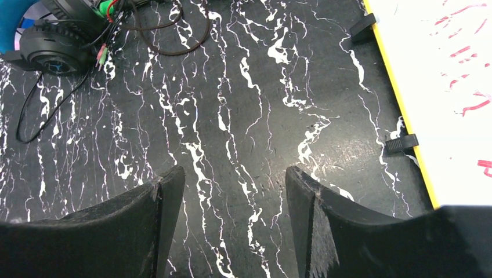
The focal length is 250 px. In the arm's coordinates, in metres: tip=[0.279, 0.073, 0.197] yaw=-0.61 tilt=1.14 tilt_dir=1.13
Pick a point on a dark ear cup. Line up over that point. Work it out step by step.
Dark ear cup: at (50, 43)
Where the gripper would land: (289, 187)
Offset right in the picture ≈ -0.363 m
Offset up in the picture ≈ 0.237 m
Picture right, in the arm's axes = (cos(yaw), sin(yaw)) = (cos(-0.61), sin(-0.61)) = (0.820, -0.573)
Picture up, in the arm's axes = (-sin(yaw), cos(yaw)) = (0.573, 0.820)
Move = offset right * picture right + offset up * picture up = -0.363 * (0.820, -0.573) + 0.237 * (0.573, 0.820) = (-0.162, 0.402) m
Target = tip + move = (0.279, 0.073) + (-0.162, 0.402) = (0.117, 0.475) m
Distance to move = sqrt((-0.162)^2 + 0.402^2) = 0.433 m
Already lined up (within 0.02 m)? 0.433 >= 0.02, so no
